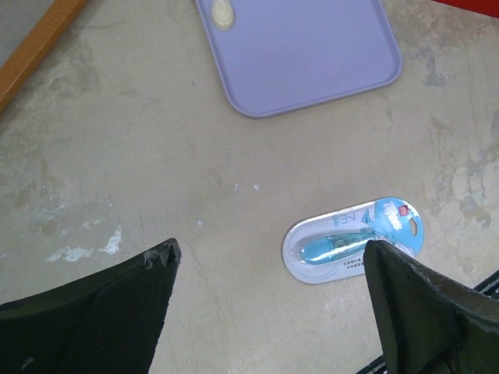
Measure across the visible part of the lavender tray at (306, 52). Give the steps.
True size ≈ 22.1 cm
Edge pixels: (216, 62), (386, 18)
Size in pixels = sqrt((386 - 216)^2 + (62 - 18)^2) = 176 px
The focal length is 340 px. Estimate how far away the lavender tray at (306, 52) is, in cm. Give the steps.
Depth = focal length * true size / size in pixels = 340 * 22.1 / 176 = 42.7 cm
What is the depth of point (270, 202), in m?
0.371
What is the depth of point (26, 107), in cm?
33.9
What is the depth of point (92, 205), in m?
0.338
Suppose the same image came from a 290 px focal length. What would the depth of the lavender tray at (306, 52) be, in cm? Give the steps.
Depth = focal length * true size / size in pixels = 290 * 22.1 / 176 = 36.4 cm
